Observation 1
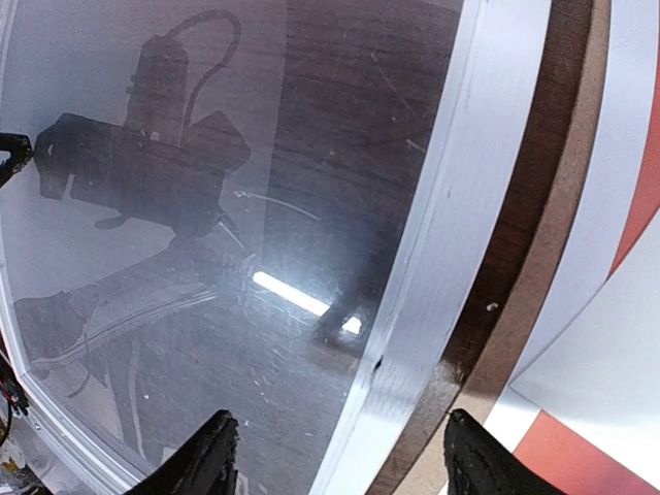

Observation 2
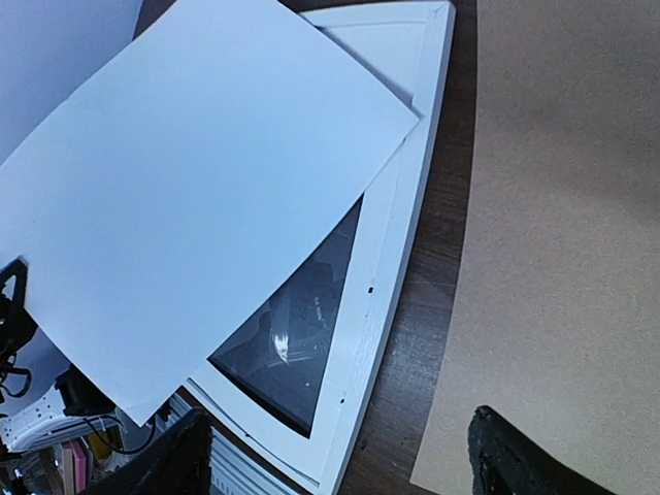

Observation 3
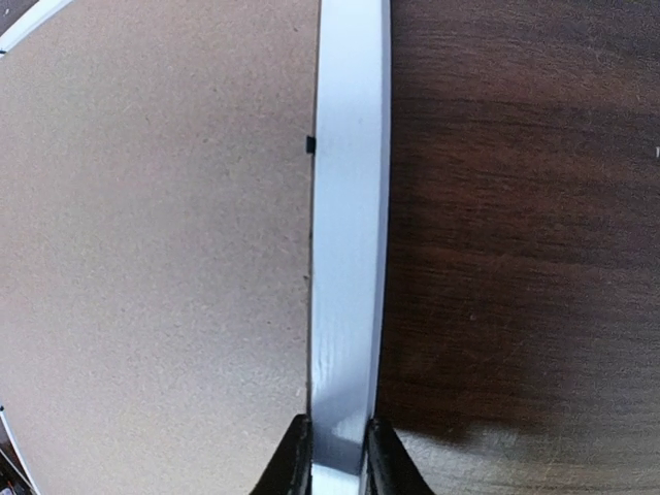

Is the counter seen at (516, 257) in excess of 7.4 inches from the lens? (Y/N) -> N.
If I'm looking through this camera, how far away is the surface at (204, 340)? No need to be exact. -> Around 4 inches.
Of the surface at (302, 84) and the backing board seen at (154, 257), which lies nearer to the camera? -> the surface at (302, 84)
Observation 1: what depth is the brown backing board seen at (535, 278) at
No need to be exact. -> The brown backing board seen at (535, 278) sits about 3 inches away.
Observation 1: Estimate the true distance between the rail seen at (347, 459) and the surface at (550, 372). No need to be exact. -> They're about 3 inches apart.
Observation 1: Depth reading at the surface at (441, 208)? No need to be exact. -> Depth: 3 inches.
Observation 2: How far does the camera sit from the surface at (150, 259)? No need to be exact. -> It's about 11 inches away.
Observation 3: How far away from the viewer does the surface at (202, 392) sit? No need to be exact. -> Approximately 5 inches.
